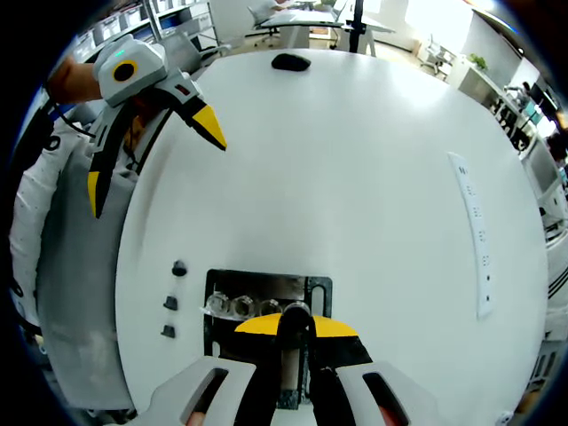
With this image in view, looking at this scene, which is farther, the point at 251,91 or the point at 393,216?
the point at 251,91

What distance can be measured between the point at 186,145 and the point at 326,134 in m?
0.23

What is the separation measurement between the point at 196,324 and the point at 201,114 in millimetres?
220

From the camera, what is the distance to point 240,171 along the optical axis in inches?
9.34

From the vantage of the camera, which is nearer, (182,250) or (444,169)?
(182,250)

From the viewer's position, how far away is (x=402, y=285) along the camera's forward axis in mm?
185

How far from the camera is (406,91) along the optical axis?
0.31 meters

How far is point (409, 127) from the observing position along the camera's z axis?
0.27 m

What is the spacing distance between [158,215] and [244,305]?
193 millimetres

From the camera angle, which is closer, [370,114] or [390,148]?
[390,148]

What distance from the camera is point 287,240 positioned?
20.6 centimetres

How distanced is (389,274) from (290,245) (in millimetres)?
118

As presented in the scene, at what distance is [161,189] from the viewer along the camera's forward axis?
0.24 meters

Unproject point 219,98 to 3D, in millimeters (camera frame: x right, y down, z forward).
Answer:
(-152, -266, 304)

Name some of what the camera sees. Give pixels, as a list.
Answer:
- dark round stopper (295, 312)

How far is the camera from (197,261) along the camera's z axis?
0.20 meters

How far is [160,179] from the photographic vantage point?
0.24 metres

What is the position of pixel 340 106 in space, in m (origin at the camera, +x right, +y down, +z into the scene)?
(0.085, -0.215, 0.280)
